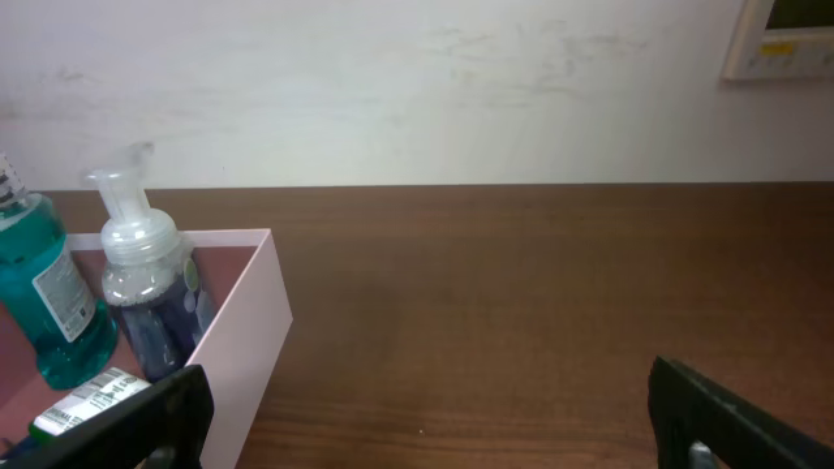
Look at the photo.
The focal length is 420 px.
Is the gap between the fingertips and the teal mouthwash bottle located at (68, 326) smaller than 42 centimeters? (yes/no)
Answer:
yes
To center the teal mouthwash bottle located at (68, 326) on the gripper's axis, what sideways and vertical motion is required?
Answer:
left by 25.0 centimeters, down by 11.5 centimeters
